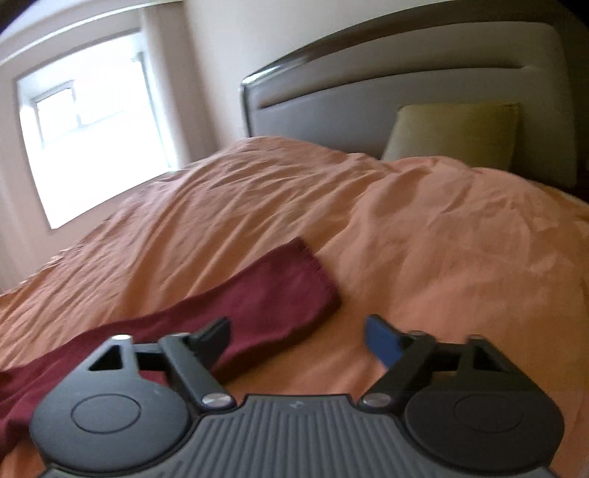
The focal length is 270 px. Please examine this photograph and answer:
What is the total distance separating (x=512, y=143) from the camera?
458mm

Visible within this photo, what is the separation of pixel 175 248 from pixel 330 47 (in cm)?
104.6

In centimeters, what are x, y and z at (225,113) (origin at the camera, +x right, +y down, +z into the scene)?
(-65.5, -128.8, 215.0)

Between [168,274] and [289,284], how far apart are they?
0.174 m

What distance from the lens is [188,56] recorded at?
79.43 inches

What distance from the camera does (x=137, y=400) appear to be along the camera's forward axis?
0.050 meters

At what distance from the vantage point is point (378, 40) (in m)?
0.712

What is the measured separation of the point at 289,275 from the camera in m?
0.216

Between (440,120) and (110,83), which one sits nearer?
(440,120)

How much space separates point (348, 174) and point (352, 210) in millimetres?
144

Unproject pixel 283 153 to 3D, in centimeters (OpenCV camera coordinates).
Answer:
(-3.4, -23.1, 57.9)

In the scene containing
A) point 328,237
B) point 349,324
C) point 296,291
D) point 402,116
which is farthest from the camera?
point 402,116

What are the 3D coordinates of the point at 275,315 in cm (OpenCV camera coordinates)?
(-1.6, 4.1, 18.8)

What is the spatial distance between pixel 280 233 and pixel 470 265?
0.192 metres

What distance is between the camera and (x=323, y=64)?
0.951m

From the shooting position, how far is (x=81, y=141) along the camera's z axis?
2.218 metres

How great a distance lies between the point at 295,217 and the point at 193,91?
8.688 feet

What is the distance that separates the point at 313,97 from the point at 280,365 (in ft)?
3.965

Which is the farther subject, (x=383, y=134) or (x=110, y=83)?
(x=110, y=83)

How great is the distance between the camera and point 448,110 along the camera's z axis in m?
0.555

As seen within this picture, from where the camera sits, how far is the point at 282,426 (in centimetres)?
4.9

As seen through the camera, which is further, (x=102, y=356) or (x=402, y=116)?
(x=402, y=116)

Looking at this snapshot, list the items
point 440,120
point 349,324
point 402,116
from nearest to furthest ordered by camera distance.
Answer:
point 349,324 → point 440,120 → point 402,116
